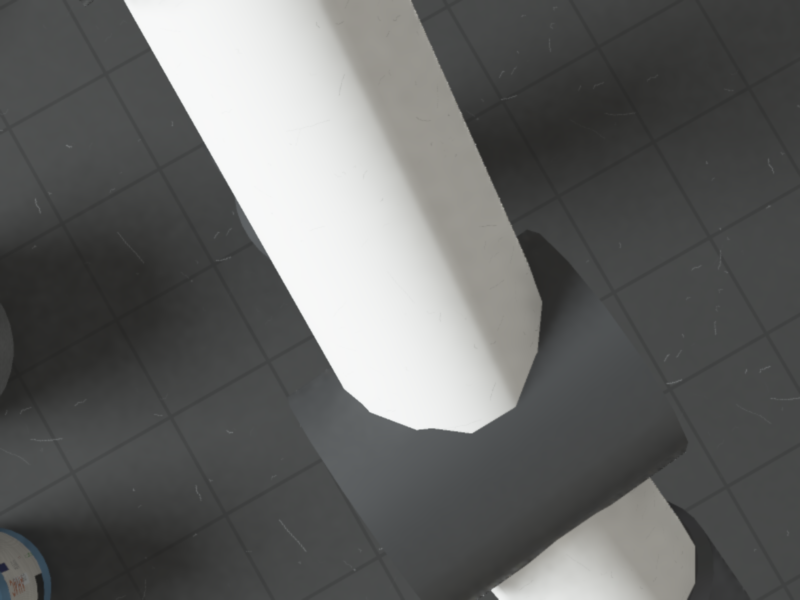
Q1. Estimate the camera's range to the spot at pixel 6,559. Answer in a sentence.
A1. The spot at pixel 6,559 lies at roughly 708 mm from the camera.

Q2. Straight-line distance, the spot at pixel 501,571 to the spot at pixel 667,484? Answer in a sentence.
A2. The straight-line distance between the spot at pixel 501,571 and the spot at pixel 667,484 is 435 mm.

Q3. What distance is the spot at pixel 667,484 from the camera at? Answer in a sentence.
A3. From the lens, the spot at pixel 667,484 is about 769 mm away.

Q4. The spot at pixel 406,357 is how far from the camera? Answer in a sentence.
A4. The camera is separated from the spot at pixel 406,357 by 323 mm.

